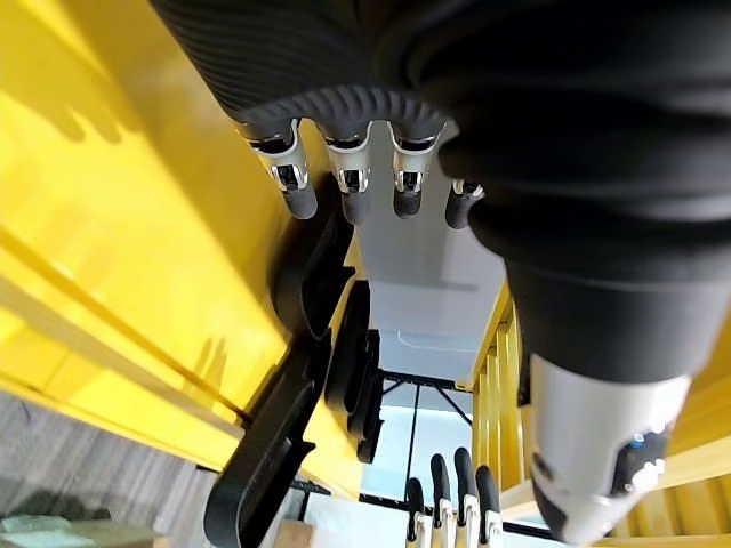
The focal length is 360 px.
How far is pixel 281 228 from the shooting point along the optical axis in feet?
1.369

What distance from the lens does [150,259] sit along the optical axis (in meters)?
0.247

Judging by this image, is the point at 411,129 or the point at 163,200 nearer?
the point at 411,129

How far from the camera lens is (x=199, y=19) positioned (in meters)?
0.071

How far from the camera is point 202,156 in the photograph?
28.0cm

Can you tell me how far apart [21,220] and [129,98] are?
0.316 ft

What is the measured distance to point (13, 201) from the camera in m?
0.166

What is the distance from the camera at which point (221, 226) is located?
1.029 ft

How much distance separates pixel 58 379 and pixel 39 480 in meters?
0.408

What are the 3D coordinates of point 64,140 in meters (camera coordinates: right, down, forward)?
(-0.160, -0.080, 0.184)

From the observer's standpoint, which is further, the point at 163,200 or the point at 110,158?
the point at 163,200

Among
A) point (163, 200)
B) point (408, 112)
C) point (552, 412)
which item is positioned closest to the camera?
point (552, 412)

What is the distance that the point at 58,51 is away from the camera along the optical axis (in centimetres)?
17.4

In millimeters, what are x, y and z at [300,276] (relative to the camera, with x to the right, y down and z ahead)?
(-84, -22, 410)

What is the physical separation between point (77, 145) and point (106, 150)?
0.017 m

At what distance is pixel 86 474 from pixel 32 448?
0.185 m

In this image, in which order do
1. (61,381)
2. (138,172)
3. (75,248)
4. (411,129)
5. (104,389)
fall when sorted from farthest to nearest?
1. (104,389)
2. (61,381)
3. (138,172)
4. (75,248)
5. (411,129)

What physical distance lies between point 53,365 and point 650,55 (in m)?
0.830

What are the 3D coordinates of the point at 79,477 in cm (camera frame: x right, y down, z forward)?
(-75.8, 46.6, 91.9)

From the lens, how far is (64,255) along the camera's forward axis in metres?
0.193

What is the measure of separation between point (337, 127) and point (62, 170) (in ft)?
0.520

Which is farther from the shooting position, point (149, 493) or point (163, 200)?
point (149, 493)

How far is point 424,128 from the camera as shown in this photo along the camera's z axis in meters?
0.125
